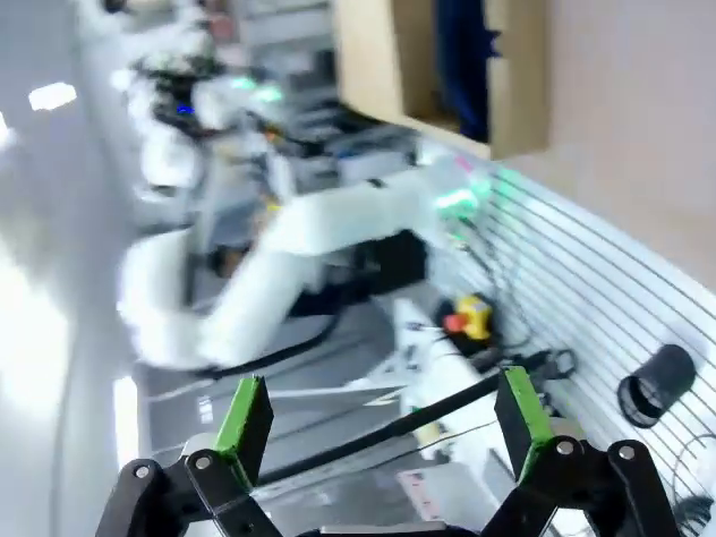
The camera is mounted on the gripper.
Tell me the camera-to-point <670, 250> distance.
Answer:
Maybe 12.0in.
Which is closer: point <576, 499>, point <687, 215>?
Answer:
That's point <576, 499>.
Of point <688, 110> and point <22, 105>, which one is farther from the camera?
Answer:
I'd go with point <22, 105>.
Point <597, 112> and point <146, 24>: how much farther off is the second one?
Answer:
136.0in.
